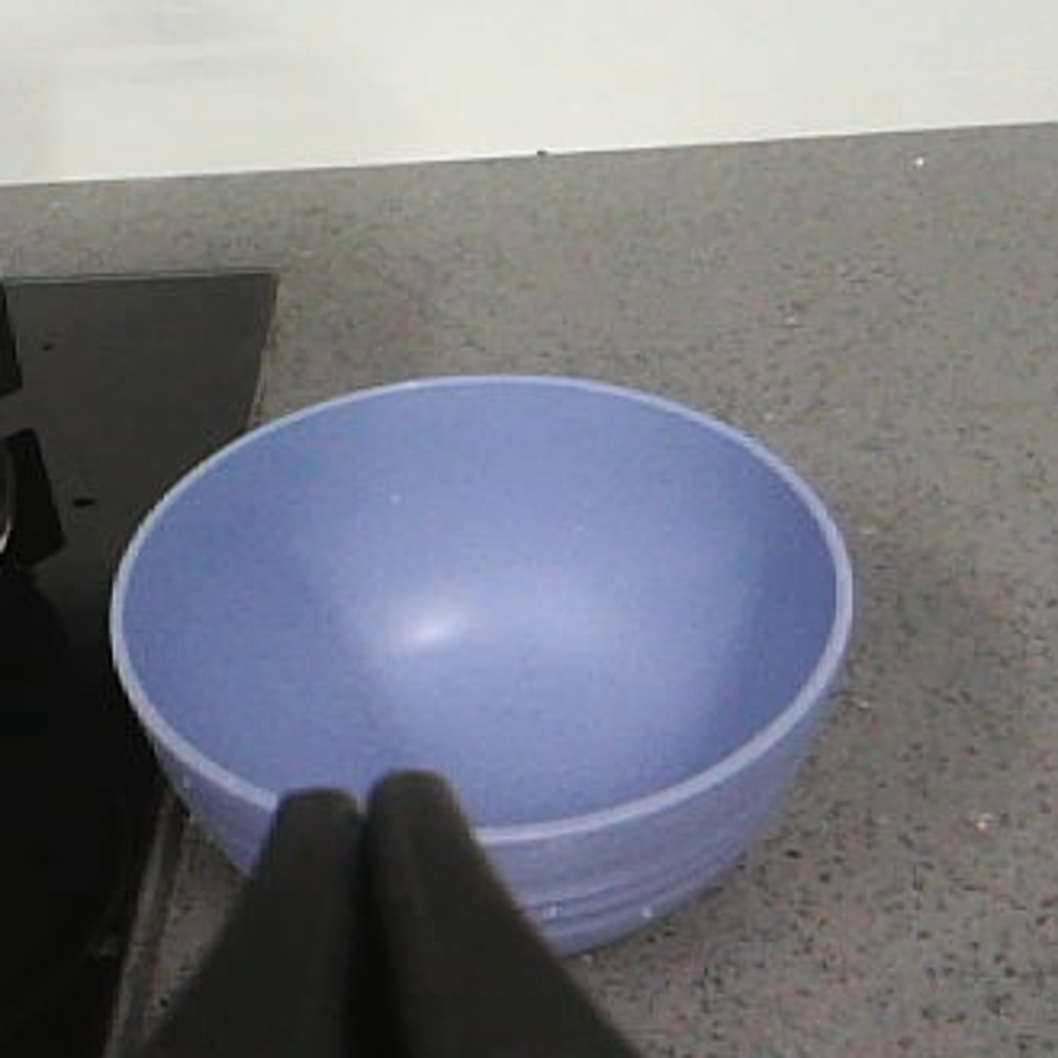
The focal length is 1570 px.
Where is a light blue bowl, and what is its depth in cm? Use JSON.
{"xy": [554, 593], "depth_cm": 40.1}
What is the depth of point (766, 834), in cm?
35.5
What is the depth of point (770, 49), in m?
0.638
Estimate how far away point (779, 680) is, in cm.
32.1
